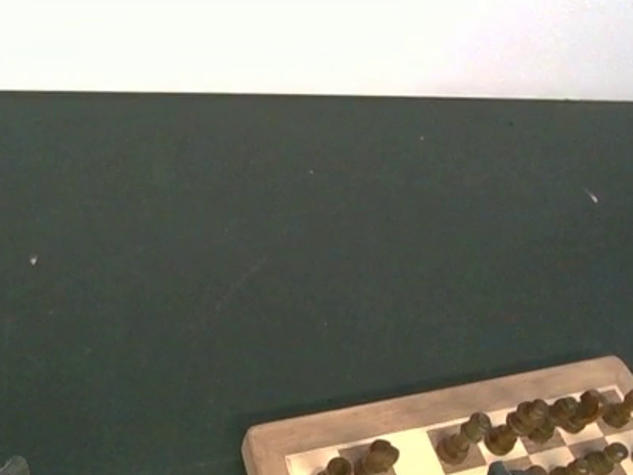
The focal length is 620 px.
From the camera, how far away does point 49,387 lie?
0.373 meters

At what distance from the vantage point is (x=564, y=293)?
53.3cm

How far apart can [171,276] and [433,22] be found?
15.11 inches

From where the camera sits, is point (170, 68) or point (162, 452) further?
point (170, 68)

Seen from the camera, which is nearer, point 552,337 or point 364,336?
point 364,336

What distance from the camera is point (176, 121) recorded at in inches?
22.48

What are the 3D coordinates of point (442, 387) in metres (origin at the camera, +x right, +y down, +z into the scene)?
(0.090, 0.108, 0.443)

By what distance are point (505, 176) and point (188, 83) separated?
0.326m

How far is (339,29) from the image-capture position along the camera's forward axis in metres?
0.622

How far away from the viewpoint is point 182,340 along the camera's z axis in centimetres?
41.9

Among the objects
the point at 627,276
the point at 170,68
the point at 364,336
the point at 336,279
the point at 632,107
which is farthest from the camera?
the point at 632,107

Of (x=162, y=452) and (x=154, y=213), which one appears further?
(x=154, y=213)

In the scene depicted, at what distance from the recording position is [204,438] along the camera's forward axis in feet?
1.233

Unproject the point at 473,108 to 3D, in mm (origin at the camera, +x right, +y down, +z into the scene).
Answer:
(167, -136, 687)

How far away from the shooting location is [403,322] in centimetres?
47.4

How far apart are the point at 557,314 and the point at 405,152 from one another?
206 mm

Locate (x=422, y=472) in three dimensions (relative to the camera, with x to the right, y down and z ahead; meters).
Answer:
(0.064, 0.143, 0.370)

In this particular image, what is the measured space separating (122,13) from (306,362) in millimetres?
354

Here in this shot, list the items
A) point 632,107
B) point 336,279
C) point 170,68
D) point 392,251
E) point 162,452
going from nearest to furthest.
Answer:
1. point 162,452
2. point 336,279
3. point 392,251
4. point 170,68
5. point 632,107

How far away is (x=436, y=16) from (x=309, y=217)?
26.4cm

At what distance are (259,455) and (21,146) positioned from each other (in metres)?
0.338

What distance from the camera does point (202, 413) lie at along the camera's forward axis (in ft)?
1.269

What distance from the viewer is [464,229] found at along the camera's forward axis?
1.828 feet
